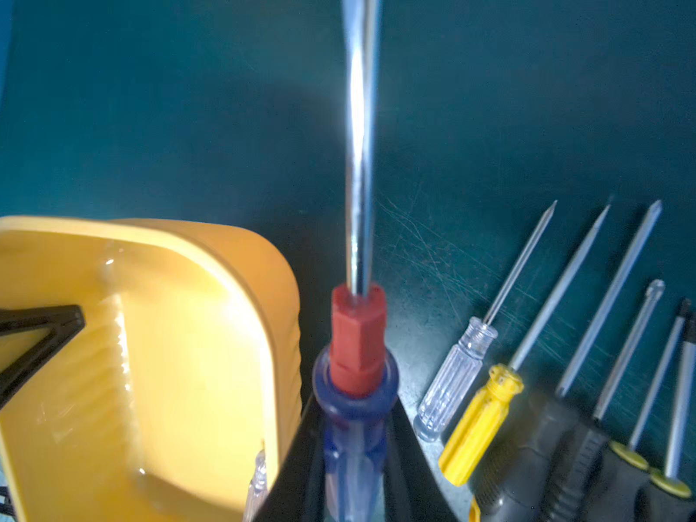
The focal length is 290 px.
closest to lens, the surface at (306, 473) or the surface at (151, 434) = the surface at (306, 473)
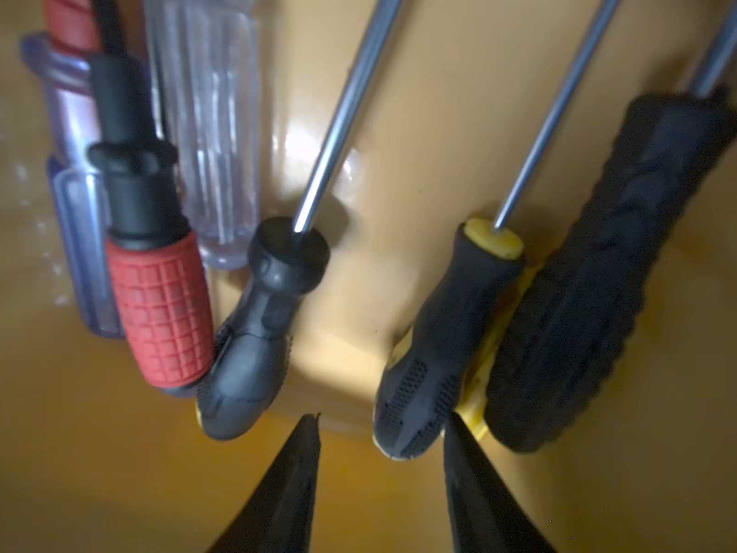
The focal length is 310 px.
closest to lens, the surface at (150, 94) or the surface at (443, 534) = the surface at (150, 94)
